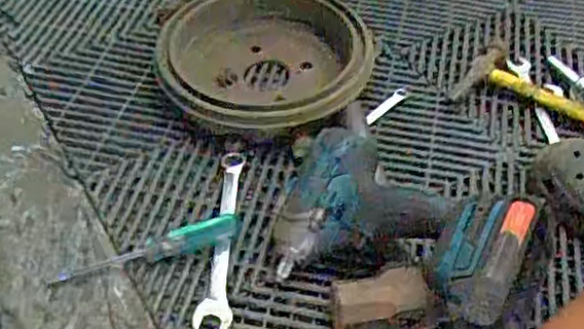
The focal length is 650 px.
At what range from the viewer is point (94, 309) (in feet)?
1.964

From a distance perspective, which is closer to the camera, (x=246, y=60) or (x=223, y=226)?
(x=223, y=226)

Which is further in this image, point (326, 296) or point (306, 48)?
point (306, 48)

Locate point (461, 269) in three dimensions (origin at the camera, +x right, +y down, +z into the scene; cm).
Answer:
(12.3, 7.7, 47.2)

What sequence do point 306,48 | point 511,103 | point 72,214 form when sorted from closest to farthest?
point 72,214 < point 511,103 < point 306,48

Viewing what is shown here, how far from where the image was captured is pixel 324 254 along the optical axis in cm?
58.2

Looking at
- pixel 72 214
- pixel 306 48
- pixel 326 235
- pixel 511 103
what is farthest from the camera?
pixel 306 48

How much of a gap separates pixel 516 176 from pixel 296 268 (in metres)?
0.257

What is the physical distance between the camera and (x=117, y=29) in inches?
33.05

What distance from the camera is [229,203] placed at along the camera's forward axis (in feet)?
2.188

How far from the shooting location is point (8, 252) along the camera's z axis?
2.096ft

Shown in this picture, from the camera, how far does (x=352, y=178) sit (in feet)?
1.944

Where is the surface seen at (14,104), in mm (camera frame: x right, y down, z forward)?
(-321, -70, 770)

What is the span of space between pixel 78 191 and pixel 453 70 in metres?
0.450

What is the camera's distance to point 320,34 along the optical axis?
81.7 cm

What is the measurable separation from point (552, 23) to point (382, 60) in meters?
0.239

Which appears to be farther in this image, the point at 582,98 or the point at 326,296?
the point at 582,98

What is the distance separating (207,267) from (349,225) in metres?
0.140

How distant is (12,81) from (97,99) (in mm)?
122

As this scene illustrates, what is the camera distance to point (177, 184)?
677 mm

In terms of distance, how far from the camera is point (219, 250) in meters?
0.612

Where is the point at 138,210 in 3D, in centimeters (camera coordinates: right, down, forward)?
(-15.4, 4.6, 66.4)

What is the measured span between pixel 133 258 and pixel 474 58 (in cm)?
46.2
